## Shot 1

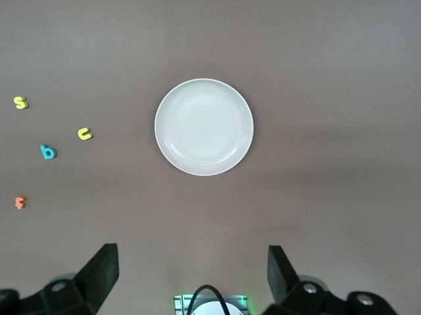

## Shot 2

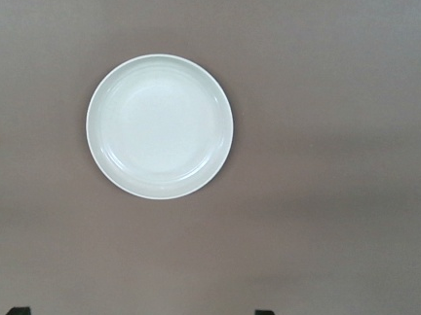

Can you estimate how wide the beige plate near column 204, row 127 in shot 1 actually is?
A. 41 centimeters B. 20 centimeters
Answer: B. 20 centimeters
